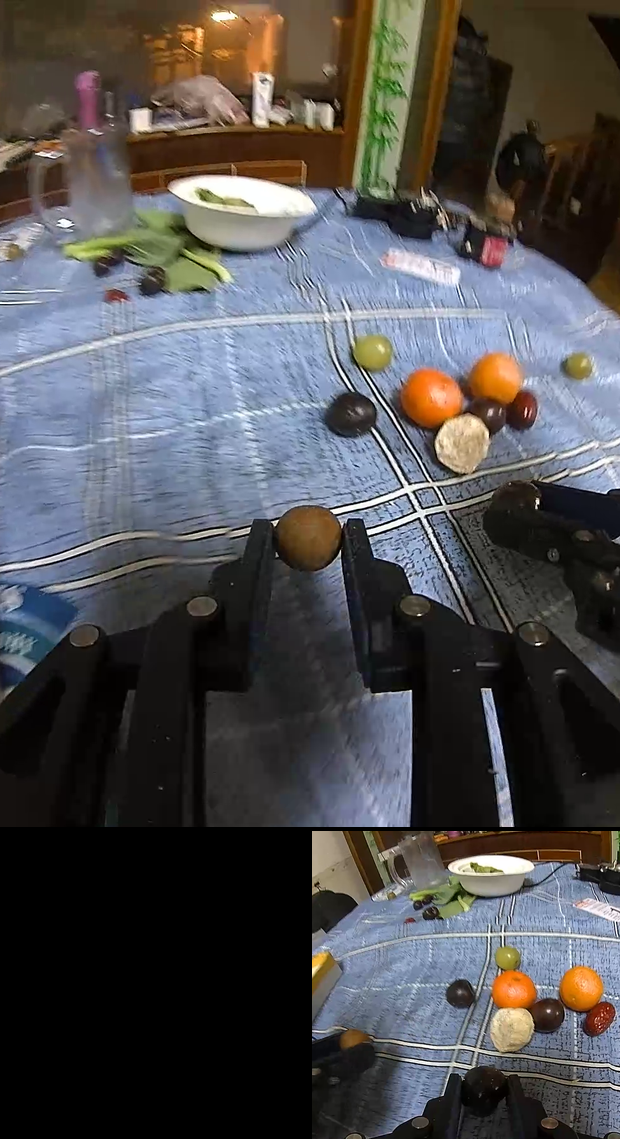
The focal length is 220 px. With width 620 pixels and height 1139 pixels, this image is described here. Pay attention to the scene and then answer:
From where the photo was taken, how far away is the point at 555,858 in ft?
2.796

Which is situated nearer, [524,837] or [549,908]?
[549,908]

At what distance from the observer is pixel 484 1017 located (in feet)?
0.588

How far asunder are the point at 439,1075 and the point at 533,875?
453mm

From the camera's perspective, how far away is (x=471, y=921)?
0.974 ft

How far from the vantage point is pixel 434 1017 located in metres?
0.195

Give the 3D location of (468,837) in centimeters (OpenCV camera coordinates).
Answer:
(-0.4, -73.9, 92.3)

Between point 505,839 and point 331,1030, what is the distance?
1.038m

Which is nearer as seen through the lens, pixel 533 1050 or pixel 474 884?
pixel 533 1050

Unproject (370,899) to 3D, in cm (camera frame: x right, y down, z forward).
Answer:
(-29.7, -27.7, 61.4)

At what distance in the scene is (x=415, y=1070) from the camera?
0.158 metres

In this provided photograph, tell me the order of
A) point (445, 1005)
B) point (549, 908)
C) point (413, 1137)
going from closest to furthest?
point (413, 1137)
point (445, 1005)
point (549, 908)

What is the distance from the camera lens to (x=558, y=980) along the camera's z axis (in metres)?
0.190

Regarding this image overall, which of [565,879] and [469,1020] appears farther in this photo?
[565,879]

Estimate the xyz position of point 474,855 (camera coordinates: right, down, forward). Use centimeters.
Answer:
(2.9, -66.2, 97.8)

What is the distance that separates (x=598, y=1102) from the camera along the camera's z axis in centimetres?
10.5

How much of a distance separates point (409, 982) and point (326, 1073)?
15.1cm

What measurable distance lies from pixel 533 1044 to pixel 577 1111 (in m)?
0.058

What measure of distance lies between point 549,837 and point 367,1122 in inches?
44.18

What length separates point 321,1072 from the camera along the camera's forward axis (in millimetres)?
96

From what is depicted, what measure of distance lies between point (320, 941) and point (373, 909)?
0.160m

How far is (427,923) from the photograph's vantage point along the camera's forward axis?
310 mm

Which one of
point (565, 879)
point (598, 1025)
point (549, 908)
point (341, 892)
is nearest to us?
point (598, 1025)
